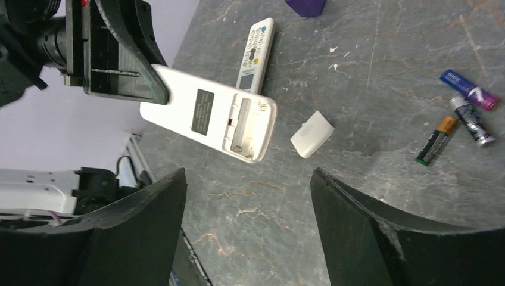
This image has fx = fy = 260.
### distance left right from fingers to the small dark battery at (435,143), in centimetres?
For the small dark battery at (435,143): 14.8 centimetres to the right.

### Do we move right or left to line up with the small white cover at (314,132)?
Right, that's it.

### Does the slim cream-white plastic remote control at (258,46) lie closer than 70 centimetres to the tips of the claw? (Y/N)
Y

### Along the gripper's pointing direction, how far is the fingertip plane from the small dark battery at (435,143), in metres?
0.047 metres.

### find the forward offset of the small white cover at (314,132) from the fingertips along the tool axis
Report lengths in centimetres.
11.3 centimetres ahead.

